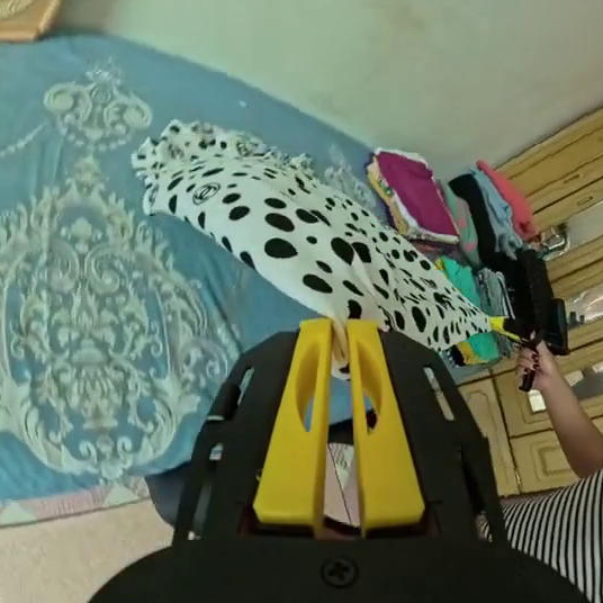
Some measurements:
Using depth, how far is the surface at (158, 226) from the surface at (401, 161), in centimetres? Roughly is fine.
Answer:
127 cm
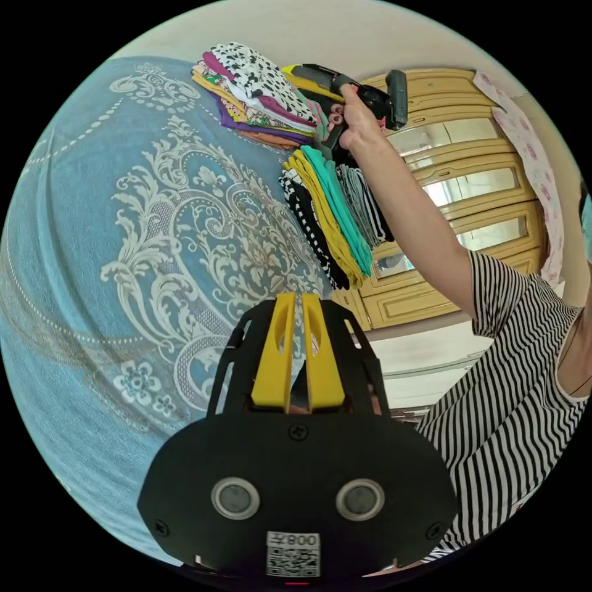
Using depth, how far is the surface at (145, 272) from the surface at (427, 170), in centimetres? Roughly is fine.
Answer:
154 cm
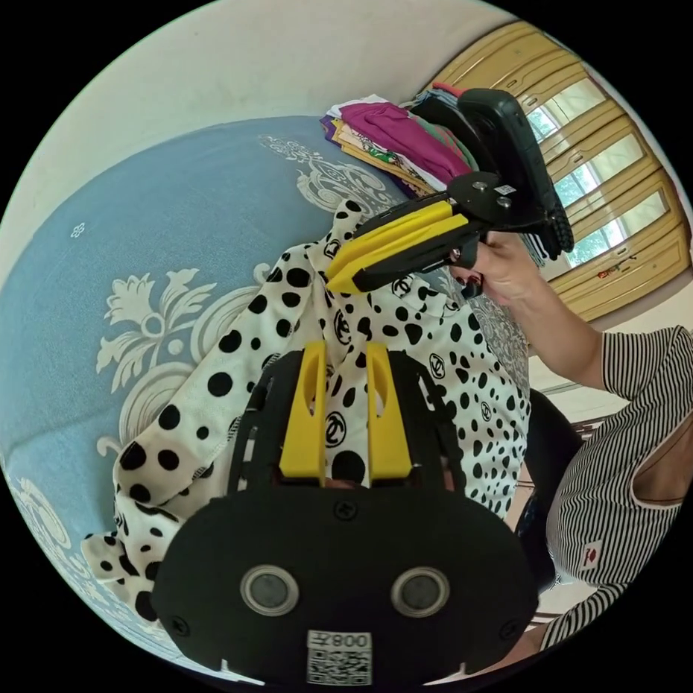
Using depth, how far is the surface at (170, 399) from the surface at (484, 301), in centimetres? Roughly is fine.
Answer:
76 cm
